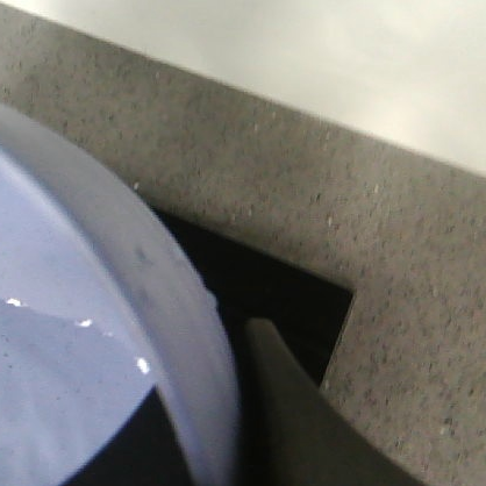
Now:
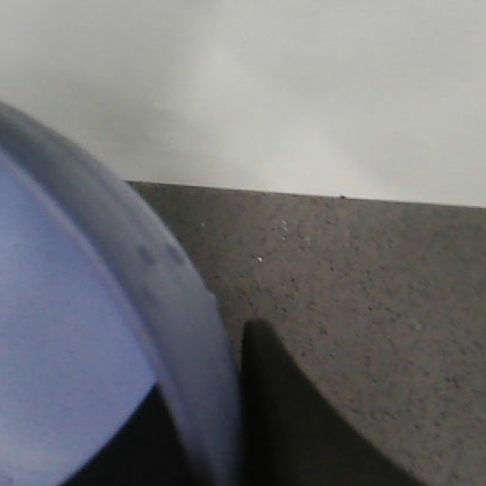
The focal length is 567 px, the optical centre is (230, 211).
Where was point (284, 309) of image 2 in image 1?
[453, 321]
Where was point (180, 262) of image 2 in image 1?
moved
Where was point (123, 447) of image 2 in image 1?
on the gripper
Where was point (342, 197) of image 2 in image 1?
out of view
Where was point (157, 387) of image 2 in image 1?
on the gripper
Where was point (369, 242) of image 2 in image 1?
out of view
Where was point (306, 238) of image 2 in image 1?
out of view
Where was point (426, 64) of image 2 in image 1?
out of view
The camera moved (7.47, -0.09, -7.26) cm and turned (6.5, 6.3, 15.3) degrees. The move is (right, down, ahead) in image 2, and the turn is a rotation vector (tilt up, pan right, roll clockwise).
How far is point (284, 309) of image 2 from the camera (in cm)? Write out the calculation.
Match in image 1: (453, 321)
Lens distortion: small
With the camera's turn undone = (453, 321) rotated by (-6.5, -6.3, -15.3) degrees = (417, 329)
Disparity in x = 417 - 284 = 133 px
Pixels from centre = 417 - 230 = 187 px
Depth = (focal length * move right - pixels from centre * move ahead) / disparity = (567 * 7.47 - 187 * (-7.26)) / 133 = (4235.49 - (-1357.62)) / 133 = 5593.11 / 133 = 42.1 cm
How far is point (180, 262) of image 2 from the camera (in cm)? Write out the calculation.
Match in image 1: it moved, so can't triangulate
Depth ~ 10.6 cm
